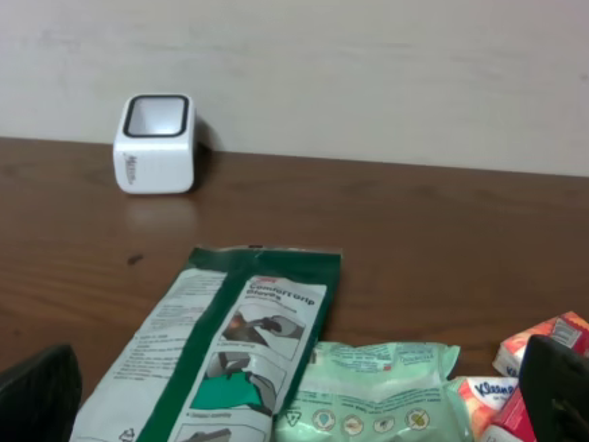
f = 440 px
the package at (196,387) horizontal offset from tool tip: left 2 inches
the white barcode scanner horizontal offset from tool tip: left 6 inches
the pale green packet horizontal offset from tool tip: right 2 inches
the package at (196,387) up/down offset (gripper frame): down 5 inches
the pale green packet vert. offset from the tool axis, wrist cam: down 5 inches
